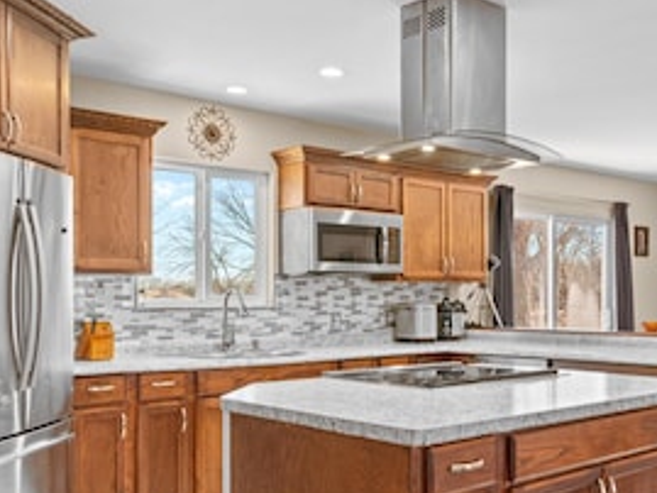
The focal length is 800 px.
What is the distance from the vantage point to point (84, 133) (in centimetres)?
450

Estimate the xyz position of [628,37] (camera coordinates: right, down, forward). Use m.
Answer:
(1.45, -1.01, 3.77)

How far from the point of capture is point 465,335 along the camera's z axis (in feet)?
19.4

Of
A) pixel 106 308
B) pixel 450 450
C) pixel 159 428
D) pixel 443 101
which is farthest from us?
pixel 106 308

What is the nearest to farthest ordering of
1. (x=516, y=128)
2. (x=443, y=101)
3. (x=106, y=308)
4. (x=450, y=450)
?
(x=450, y=450)
(x=443, y=101)
(x=106, y=308)
(x=516, y=128)

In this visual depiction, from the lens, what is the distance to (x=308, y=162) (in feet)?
17.3

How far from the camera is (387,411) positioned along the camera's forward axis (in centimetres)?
213

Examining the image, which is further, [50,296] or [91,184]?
[91,184]

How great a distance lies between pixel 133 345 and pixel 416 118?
2.32 meters

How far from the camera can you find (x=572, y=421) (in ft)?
7.14

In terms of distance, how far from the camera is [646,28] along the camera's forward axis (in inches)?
143

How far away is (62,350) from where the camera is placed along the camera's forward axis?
3624 millimetres

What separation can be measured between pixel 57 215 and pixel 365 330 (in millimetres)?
2754

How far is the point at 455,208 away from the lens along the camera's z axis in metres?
6.04

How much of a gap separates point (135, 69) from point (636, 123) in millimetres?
3280

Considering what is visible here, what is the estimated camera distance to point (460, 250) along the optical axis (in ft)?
19.8

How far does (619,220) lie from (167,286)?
15.4ft

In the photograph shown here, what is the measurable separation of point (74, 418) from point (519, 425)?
245 centimetres

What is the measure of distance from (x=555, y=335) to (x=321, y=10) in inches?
96.4

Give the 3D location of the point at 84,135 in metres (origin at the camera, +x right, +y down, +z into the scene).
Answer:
(-1.21, -0.55, 4.50)

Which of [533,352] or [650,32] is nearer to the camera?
[650,32]

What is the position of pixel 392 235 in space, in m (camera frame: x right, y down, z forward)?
(0.45, -0.07, 5.60)

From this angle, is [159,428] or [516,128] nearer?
[159,428]
